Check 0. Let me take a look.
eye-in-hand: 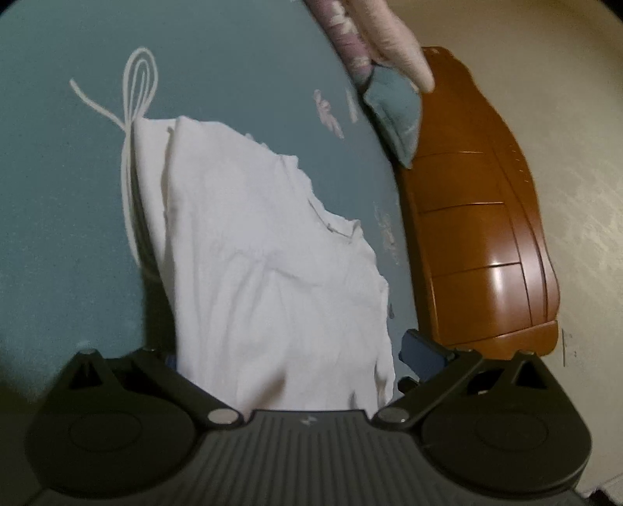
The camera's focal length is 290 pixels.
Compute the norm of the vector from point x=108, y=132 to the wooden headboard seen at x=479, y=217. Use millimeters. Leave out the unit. 1180
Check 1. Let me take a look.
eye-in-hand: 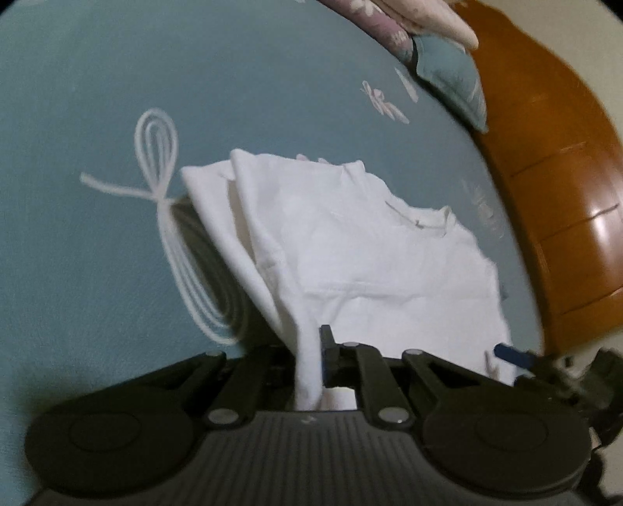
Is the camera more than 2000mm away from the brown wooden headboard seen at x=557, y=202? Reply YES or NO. NO
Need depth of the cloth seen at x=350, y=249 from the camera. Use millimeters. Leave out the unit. 202
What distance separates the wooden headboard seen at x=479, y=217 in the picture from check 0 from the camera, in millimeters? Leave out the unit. 998
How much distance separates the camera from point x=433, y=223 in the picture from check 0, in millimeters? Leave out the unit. 1059
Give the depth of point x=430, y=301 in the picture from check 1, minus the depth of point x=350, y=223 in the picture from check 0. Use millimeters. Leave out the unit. -172
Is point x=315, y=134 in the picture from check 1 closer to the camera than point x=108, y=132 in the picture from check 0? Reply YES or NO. NO
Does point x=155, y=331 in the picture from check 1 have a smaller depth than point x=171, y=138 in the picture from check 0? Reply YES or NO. YES
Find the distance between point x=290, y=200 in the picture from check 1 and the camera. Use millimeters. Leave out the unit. 183
